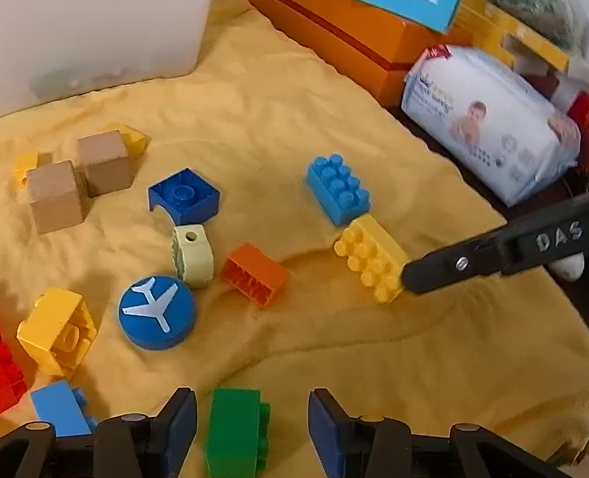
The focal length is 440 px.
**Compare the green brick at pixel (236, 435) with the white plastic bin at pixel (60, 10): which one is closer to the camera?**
green brick

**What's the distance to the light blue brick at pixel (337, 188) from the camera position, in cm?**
27.8

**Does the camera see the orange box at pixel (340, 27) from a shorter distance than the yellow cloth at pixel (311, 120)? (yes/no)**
no

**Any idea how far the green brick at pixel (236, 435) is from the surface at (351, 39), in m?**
0.405

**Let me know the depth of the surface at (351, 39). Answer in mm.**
424

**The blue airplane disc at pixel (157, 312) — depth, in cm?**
19.9

